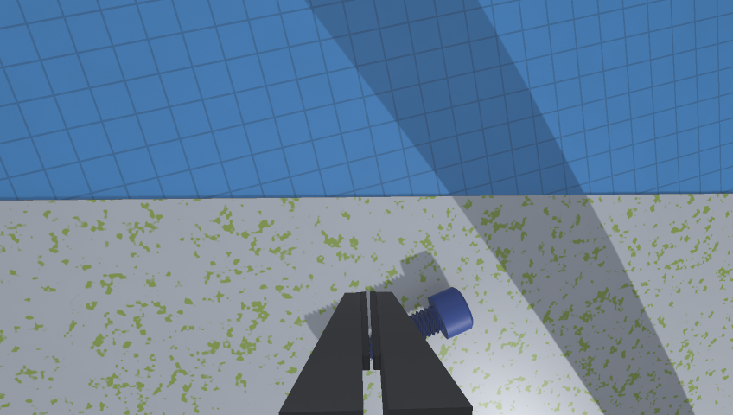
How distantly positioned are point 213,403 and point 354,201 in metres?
0.135

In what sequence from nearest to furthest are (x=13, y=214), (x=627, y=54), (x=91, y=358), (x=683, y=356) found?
(x=13, y=214), (x=91, y=358), (x=627, y=54), (x=683, y=356)

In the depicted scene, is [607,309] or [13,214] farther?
[607,309]

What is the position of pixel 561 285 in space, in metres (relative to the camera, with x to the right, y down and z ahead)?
(0.120, 0.048, 0.274)

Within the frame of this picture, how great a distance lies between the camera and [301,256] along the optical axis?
237 mm

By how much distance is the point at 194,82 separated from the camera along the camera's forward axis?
8.29 inches

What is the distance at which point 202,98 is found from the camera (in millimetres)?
213

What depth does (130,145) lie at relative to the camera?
0.211 metres

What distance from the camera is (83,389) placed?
22.8 cm

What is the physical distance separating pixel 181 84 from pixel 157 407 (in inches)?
6.68

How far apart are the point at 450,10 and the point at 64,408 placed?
0.934 feet

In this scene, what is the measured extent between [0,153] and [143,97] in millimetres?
67

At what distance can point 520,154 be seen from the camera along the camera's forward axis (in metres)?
0.252

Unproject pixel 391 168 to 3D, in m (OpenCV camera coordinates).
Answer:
(0.013, -0.021, 0.238)

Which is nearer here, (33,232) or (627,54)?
(33,232)

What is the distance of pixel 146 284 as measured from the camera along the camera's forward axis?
224mm

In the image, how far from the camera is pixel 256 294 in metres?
0.236
